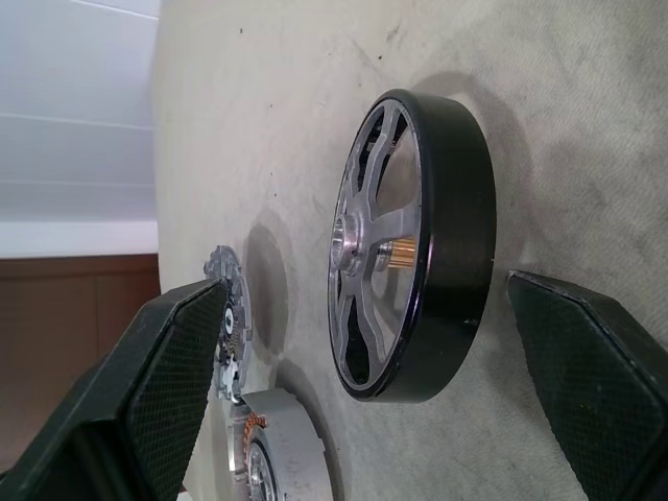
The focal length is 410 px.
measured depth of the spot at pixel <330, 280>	6 inches
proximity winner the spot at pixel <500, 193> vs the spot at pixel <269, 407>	the spot at pixel <500, 193>
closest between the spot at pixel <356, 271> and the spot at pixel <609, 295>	the spot at pixel <609, 295>
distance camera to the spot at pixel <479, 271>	3 inches
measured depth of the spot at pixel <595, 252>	4 inches
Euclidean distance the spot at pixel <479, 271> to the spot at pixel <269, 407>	5 inches
